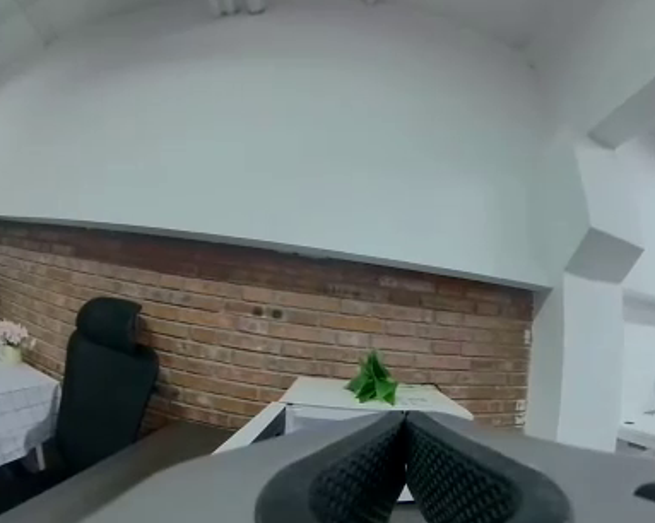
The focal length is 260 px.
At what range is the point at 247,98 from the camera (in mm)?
1042

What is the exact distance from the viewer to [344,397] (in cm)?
56.3

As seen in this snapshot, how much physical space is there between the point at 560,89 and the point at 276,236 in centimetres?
165.9

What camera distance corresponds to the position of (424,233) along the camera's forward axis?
2.785ft

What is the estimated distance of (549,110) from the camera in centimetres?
100.3

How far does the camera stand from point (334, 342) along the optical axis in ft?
2.943

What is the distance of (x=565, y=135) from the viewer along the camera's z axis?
30.84 inches

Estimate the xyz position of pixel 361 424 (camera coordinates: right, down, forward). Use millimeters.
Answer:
(11, 64, 90)

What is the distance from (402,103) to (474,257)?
74.0cm

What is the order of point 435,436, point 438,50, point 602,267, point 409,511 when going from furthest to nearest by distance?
point 438,50 → point 602,267 → point 409,511 → point 435,436

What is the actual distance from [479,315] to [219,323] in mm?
999

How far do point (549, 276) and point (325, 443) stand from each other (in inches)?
44.73

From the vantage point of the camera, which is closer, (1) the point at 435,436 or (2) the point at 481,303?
(1) the point at 435,436

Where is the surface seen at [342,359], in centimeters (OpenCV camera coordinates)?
(4.4, 34.7, 87.9)

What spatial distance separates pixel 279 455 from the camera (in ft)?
0.229

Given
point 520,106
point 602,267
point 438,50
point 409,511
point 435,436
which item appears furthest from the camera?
point 438,50

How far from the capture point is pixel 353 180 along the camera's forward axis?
0.912 meters

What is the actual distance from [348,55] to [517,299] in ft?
4.611

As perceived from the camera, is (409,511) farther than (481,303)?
No

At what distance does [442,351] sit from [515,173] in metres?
0.850

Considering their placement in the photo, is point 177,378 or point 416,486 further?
point 177,378

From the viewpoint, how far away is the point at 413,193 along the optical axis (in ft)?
2.924

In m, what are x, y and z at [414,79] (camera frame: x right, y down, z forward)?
(0.359, -0.883, 1.061)
